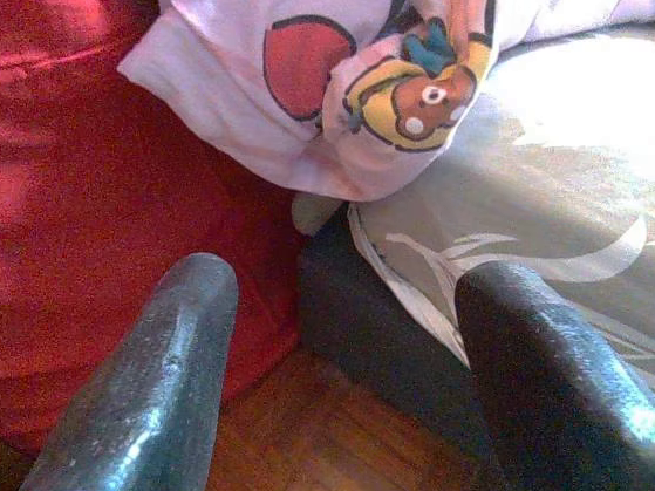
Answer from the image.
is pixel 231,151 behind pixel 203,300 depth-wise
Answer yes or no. yes
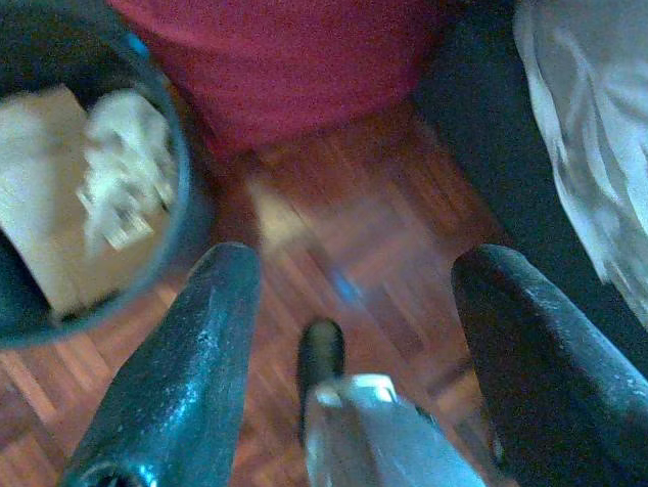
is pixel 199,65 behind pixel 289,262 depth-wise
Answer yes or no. no
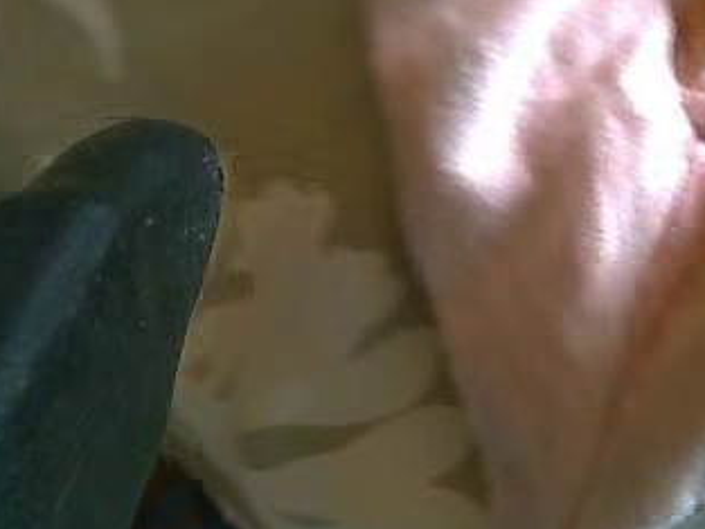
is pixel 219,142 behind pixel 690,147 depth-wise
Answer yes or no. yes
